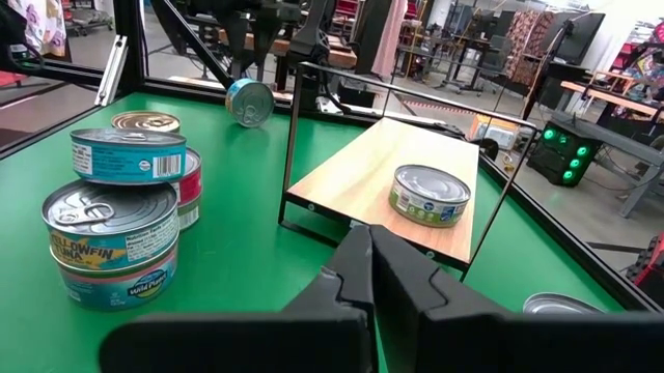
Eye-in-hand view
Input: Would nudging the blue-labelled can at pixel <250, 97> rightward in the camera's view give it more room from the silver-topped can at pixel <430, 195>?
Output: No
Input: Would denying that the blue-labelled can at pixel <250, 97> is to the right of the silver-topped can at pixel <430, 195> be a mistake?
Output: No
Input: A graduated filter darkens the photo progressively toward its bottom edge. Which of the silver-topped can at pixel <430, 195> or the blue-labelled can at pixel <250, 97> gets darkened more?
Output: The silver-topped can
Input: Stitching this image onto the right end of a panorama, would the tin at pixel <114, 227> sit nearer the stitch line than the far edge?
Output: Yes
